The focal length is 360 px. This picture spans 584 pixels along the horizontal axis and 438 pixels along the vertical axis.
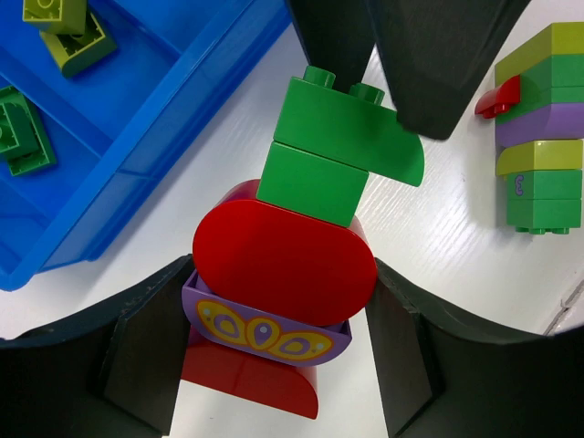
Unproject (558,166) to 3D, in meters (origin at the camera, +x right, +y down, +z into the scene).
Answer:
(0.170, -0.034, 0.229)

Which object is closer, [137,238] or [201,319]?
[201,319]

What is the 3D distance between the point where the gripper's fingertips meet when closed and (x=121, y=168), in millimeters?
118

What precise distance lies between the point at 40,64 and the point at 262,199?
0.901 ft

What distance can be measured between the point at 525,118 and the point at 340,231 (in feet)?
0.662

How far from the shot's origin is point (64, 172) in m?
0.280

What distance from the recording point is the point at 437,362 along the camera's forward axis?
7.2 centimetres

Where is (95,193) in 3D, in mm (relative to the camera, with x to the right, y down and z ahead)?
(-113, -14, 200)

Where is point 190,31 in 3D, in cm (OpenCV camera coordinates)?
(-8.1, -14.5, 27.3)

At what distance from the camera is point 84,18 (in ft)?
0.795

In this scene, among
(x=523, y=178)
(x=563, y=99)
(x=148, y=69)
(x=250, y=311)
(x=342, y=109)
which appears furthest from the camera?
(x=148, y=69)

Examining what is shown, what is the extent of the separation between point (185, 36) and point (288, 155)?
222 mm

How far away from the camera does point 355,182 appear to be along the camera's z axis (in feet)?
0.359

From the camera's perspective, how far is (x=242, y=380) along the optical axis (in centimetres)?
13.8

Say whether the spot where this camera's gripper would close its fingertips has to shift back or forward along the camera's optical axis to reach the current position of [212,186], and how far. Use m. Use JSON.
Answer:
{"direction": "forward", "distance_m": 0.132}

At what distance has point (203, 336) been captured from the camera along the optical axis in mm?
135

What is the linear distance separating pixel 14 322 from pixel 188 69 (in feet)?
0.842

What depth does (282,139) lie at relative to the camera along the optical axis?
0.107 metres

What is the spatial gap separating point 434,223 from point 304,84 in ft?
0.689

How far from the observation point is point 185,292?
0.124m

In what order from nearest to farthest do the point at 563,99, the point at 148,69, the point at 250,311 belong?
1. the point at 250,311
2. the point at 563,99
3. the point at 148,69

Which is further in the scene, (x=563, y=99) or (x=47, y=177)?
(x=47, y=177)

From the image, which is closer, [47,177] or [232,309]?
[232,309]

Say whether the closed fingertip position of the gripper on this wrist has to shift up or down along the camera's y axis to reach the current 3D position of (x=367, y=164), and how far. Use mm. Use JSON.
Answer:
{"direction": "up", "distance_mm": 35}

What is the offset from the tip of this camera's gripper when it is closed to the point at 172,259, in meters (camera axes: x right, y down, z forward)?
(-0.092, 0.014, 0.135)

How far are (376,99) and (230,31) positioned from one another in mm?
135

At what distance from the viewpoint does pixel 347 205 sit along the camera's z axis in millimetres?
112
